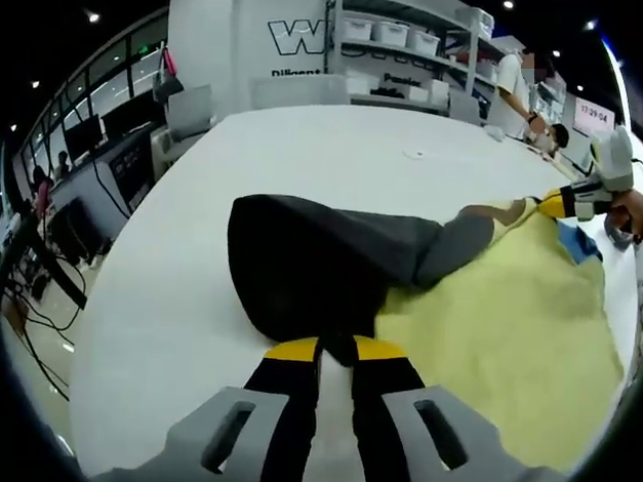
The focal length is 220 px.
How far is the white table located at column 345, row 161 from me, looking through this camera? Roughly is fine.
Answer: Roughly 32 centimetres.
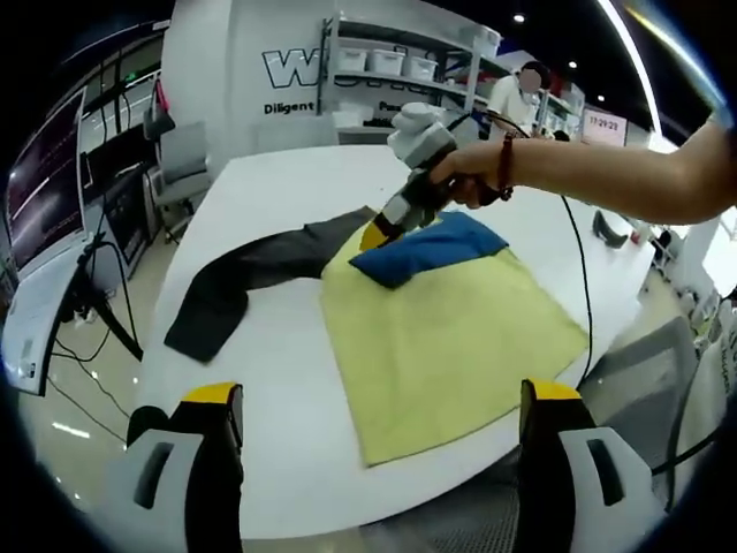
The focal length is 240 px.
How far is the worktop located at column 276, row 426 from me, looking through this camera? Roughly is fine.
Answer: Roughly 18 centimetres.
